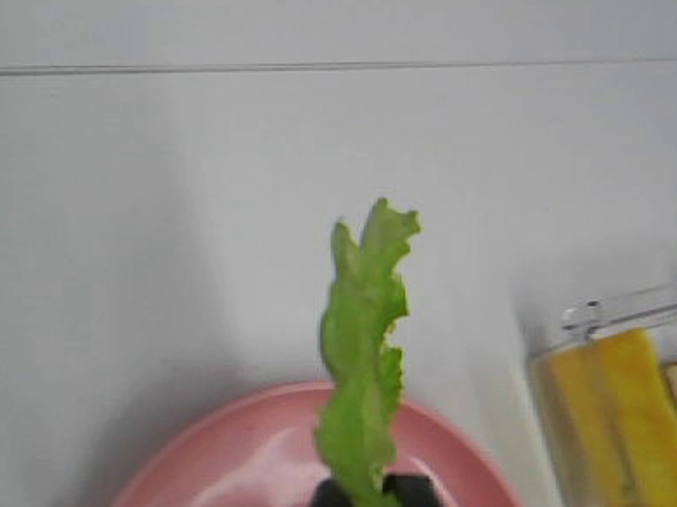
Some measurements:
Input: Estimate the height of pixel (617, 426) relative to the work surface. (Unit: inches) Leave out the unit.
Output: 2.1
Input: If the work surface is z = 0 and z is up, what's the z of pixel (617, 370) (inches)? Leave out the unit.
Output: 2.4
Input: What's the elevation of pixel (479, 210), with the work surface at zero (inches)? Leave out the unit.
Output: 0.0
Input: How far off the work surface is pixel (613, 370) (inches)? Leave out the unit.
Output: 2.3
